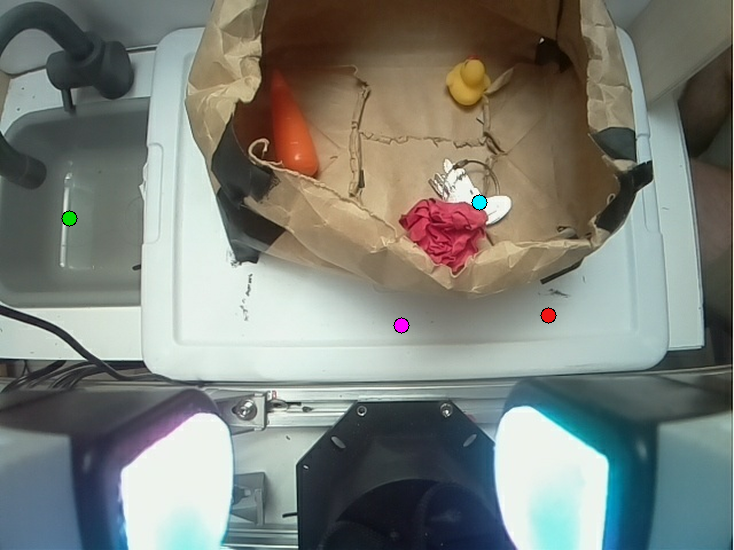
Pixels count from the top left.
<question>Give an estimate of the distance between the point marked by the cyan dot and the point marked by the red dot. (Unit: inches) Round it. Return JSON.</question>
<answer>{"value_in": 4}</answer>
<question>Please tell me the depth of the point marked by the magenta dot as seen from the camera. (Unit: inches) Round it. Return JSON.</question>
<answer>{"value_in": 12}</answer>
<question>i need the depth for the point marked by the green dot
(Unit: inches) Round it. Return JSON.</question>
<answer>{"value_in": 13}</answer>
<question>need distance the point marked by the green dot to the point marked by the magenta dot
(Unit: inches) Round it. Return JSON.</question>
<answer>{"value_in": 13}</answer>
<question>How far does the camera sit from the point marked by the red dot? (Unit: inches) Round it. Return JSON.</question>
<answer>{"value_in": 12}</answer>
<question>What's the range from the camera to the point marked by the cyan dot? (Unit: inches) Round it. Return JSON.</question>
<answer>{"value_in": 12}</answer>
